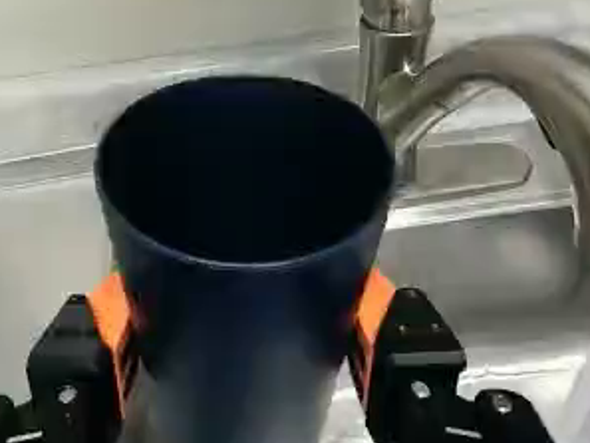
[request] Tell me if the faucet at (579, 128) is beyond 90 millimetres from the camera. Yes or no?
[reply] Yes
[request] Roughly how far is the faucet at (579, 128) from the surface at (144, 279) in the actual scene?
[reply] I get 167 millimetres.
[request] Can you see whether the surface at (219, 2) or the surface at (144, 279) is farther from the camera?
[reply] The surface at (219, 2) is deeper.
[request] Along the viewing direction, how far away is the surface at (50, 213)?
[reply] About 423 millimetres.
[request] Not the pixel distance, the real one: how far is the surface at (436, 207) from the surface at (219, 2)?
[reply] Looks like 252 millimetres.
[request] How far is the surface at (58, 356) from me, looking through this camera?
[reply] It's about 120 millimetres away.
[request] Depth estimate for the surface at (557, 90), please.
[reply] About 192 millimetres.
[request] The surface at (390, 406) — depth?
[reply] The depth is 132 millimetres.
